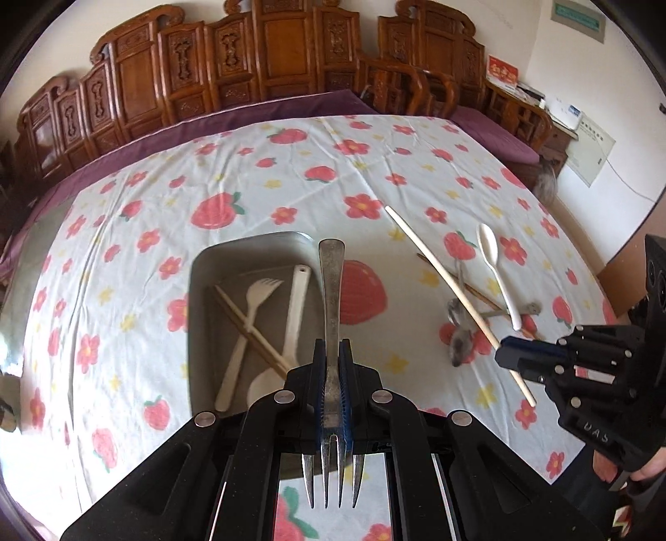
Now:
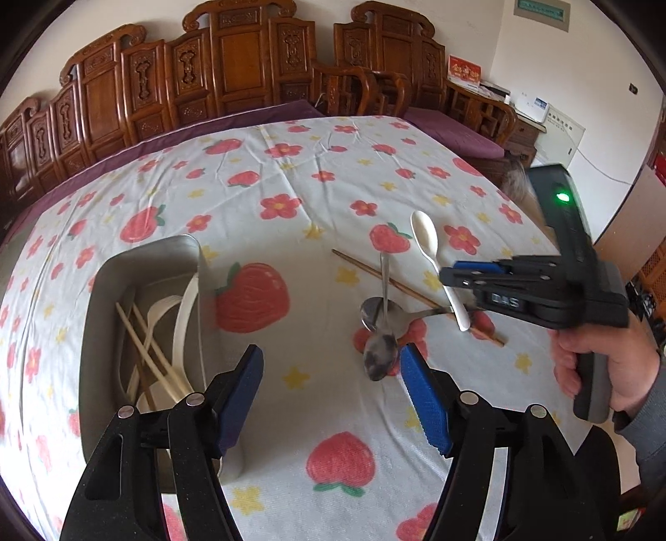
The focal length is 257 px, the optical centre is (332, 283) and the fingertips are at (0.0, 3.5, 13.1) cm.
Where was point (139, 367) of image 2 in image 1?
[240, 355]
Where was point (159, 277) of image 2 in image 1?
[253, 268]
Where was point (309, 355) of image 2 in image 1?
[406, 345]
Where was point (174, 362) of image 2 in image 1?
[285, 351]
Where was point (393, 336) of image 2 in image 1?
[470, 331]
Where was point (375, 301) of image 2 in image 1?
[454, 302]
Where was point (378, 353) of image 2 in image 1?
[462, 344]
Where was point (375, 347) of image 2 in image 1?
[459, 340]
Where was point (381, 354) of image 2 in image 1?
[463, 346]
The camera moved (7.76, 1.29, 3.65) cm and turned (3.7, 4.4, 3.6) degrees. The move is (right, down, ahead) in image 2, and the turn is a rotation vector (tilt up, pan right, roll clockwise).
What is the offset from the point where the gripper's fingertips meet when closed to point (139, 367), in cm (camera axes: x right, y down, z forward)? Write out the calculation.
Match in image 1: (240, 355)
Lens distortion: too large to triangulate
Estimated depth ≈ 16.3 cm
Right of the camera ≈ -16.4 cm
Down from the camera ≈ 7.1 cm
From the fingertips = (right, down, depth) − fingertips = (-16.4, 7.1, 16.3) − (0.0, 3.5, 13.1) = (-16.4, 3.6, 3.2) cm
Between the fingers? no
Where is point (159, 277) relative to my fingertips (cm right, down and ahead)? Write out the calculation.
Match in image 1: (253, 268)
Lens distortion: too large to triangulate
Estimated depth ≈ 22.6 cm
Right of the camera ≈ -18.3 cm
Down from the camera ≈ -0.6 cm
From the fingertips = (right, down, depth) − fingertips = (-18.3, -0.6, 22.6) − (0.0, 3.5, 13.1) = (-18.3, -4.1, 9.5) cm
Between the fingers? no
